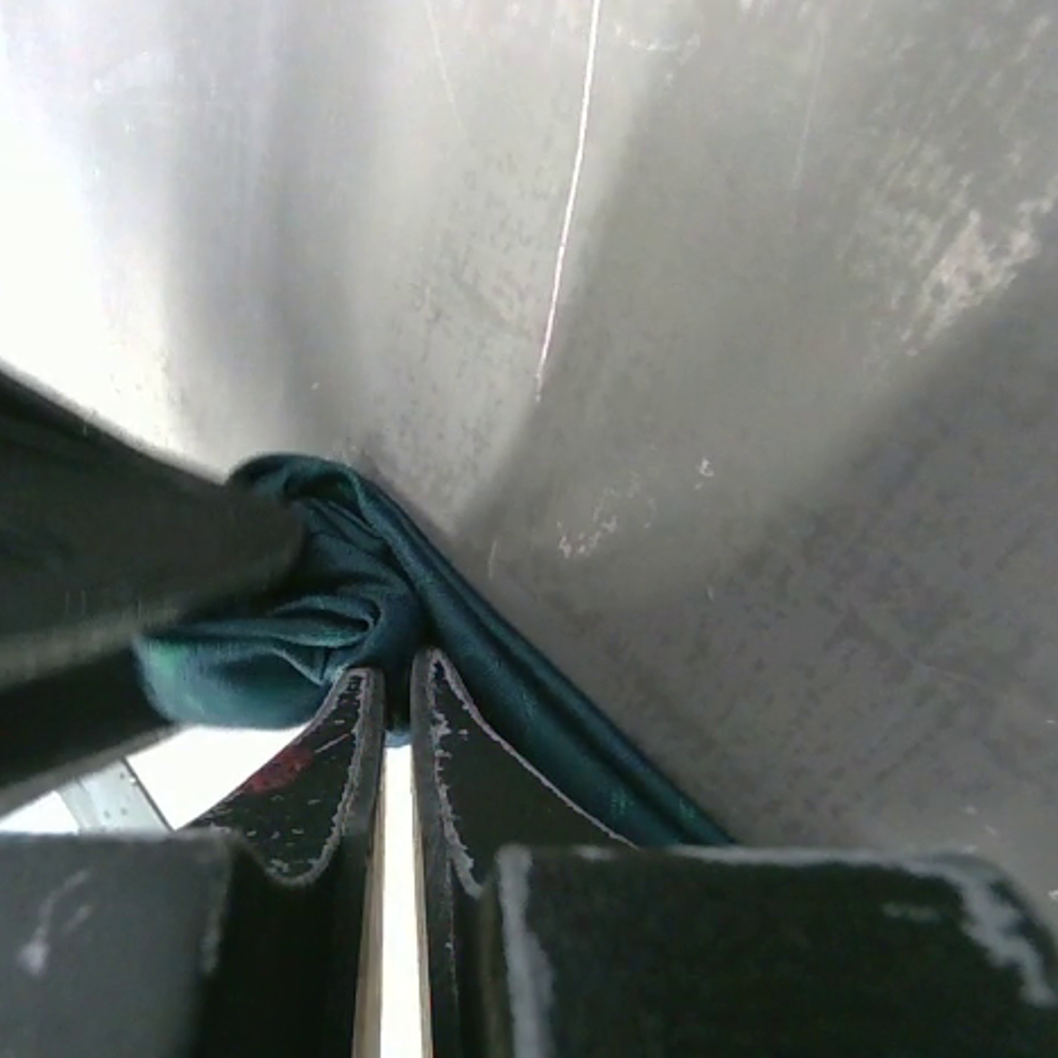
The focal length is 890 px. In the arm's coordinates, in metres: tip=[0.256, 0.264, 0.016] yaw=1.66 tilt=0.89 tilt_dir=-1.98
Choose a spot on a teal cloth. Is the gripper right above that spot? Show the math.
Teal cloth: pixel (370, 592)
Where the gripper would land: (436, 648)
Gap right in the image: about -0.002 m
Gap up in the image: about 0.015 m
Image right, in the arm's axes = (cos(yaw), sin(yaw)) = (cos(1.66), sin(1.66)) = (-0.089, 0.996)
Image up, in the arm's axes = (-sin(yaw), cos(yaw)) = (-0.996, -0.089)
Move = gap right * image right + gap up * image up = -0.002 * (-0.089, 0.996) + 0.015 * (-0.996, -0.089) = (-0.015, -0.003) m
Target = tip + move = (0.256, 0.264) + (-0.015, -0.003) = (0.241, 0.261) m
Distance to move = sqrt((-0.015)^2 + (-0.003)^2) = 0.015 m
Lined up (within 0.02 m)? 0.015 < 0.02, so yes
